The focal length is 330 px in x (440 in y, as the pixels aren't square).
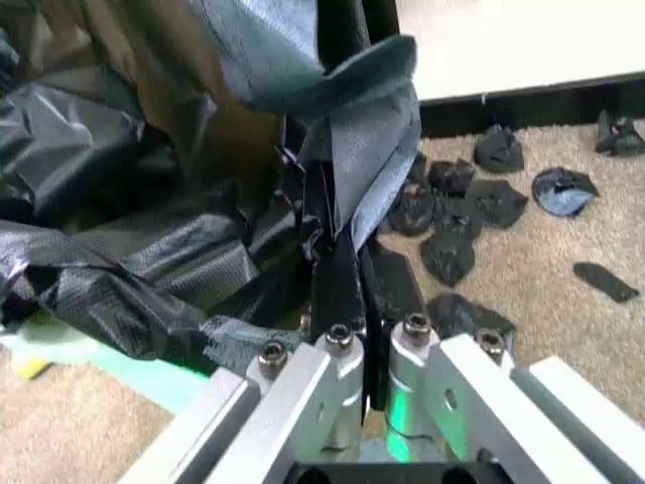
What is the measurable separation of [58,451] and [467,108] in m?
0.66

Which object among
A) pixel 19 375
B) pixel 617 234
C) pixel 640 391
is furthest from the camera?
pixel 19 375

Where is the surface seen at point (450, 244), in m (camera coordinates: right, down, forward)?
(0.169, -0.001, 0.414)

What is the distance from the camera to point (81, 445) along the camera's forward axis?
411mm

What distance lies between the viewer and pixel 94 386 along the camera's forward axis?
17.74 inches

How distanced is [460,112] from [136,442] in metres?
0.55

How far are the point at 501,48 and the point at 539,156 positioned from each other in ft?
0.41

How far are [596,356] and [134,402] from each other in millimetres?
525

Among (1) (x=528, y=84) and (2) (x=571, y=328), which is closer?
(2) (x=571, y=328)

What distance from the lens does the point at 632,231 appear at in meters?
0.36

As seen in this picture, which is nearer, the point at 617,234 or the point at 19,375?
the point at 617,234

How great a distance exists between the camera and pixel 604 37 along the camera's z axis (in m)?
0.40

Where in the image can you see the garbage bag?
[352,132]

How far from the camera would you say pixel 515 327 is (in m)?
0.35

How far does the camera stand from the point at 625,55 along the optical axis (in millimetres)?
407

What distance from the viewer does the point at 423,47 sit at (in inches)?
17.97

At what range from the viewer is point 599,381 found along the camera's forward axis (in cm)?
30.3

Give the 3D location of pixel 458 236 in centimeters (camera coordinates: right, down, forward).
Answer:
(18.0, -0.8, 41.7)
